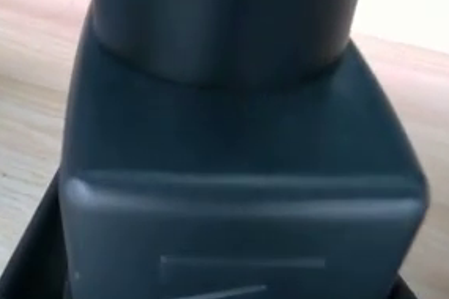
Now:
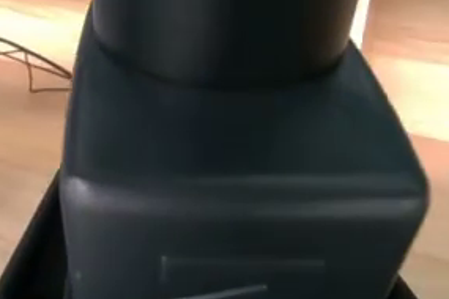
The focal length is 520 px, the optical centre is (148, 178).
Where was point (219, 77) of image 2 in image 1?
on the gripper
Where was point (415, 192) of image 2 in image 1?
on the gripper
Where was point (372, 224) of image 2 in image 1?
on the gripper
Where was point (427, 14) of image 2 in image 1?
out of view
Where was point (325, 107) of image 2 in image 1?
on the gripper
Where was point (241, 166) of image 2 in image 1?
on the gripper
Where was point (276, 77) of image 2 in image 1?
on the gripper
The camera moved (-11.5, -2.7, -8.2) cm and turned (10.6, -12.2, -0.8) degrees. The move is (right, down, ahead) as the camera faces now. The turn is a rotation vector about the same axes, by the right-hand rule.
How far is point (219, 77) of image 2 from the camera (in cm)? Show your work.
Match in image 1: it moves with the camera, so can't triangulate
Depth ≈ 6.0 cm
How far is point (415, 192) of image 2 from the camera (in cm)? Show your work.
Match in image 1: it moves with the camera, so can't triangulate
Depth ≈ 5.2 cm
